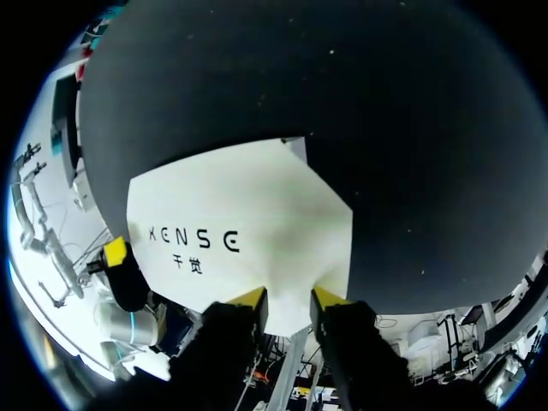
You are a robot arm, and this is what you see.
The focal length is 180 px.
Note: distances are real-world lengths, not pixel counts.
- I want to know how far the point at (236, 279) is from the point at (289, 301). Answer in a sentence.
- That's roughly 4.2 cm.
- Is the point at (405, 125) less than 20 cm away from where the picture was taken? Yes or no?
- yes
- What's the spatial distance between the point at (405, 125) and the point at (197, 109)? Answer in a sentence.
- They're about 17.1 cm apart.
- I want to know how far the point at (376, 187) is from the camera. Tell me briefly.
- 12.3 cm.
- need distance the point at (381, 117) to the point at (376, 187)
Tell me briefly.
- Estimated: 5.3 cm.
